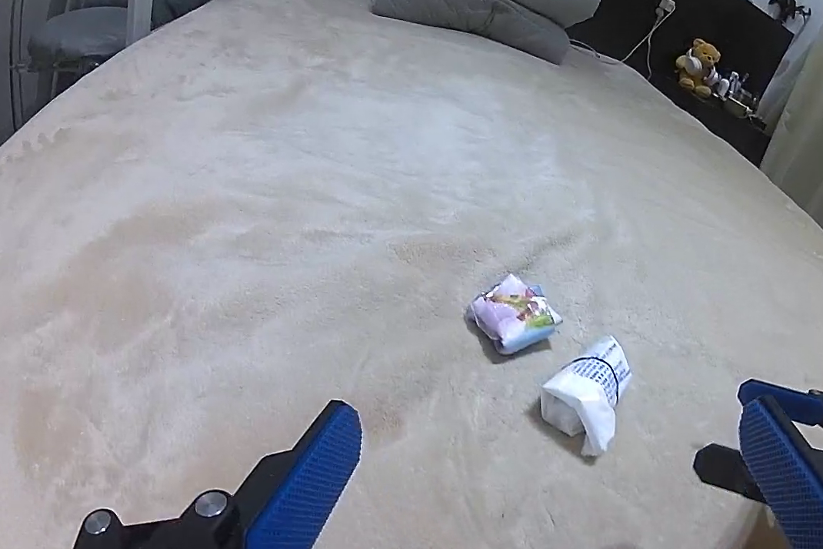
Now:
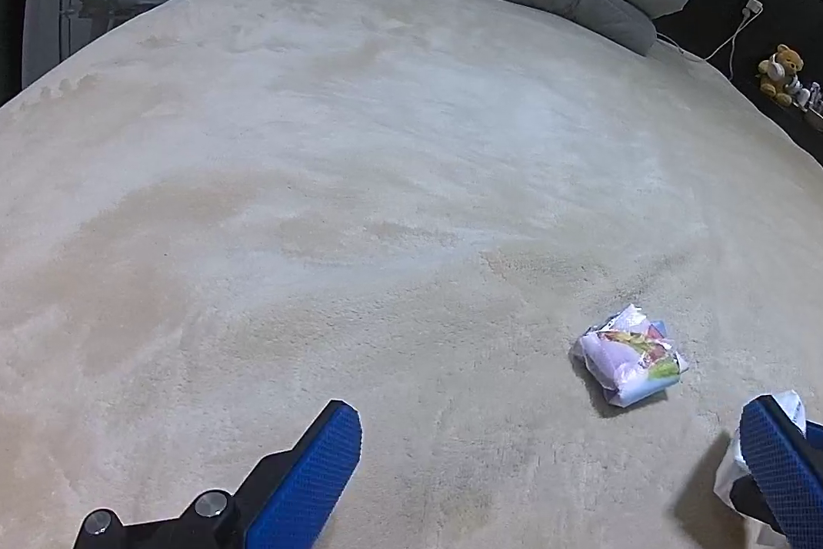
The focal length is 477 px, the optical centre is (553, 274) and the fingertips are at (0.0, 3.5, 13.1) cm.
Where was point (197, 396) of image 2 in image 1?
[185, 359]
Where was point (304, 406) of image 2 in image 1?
[263, 358]
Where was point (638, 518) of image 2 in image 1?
[524, 437]
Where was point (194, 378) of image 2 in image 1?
[182, 347]
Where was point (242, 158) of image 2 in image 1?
[199, 189]
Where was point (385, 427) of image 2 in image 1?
[319, 369]
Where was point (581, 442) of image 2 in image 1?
[474, 380]
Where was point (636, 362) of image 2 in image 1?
[515, 316]
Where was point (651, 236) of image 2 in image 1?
[538, 223]
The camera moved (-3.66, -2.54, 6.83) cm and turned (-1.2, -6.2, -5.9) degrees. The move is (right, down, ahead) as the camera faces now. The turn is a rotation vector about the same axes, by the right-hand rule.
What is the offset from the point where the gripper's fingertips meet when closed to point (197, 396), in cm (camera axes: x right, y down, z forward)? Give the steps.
Match in image 1: (185, 359)
Lens distortion: too large to triangulate
Depth ≈ 13.7 cm
Right of the camera ≈ -13.4 cm
Down from the camera ≈ 4.6 cm
From the fingertips = (right, down, depth) − fingertips = (-13.4, 4.6, 13.7) − (0.0, 3.5, 13.1) = (-13.4, 1.1, 0.6) cm
Would closing now pinch that exact spot? no
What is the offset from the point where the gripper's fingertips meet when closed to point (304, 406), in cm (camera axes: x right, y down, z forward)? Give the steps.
Match in image 1: (263, 358)
Lens distortion: too large to triangulate
Depth ≈ 15.9 cm
Right of the camera ≈ -9.5 cm
Down from the camera ≈ 5.1 cm
From the fingertips = (right, down, depth) − fingertips = (-9.5, 5.1, 15.9) − (0.0, 3.5, 13.1) = (-9.5, 1.6, 2.8) cm
Would closing now pinch that exact spot? no
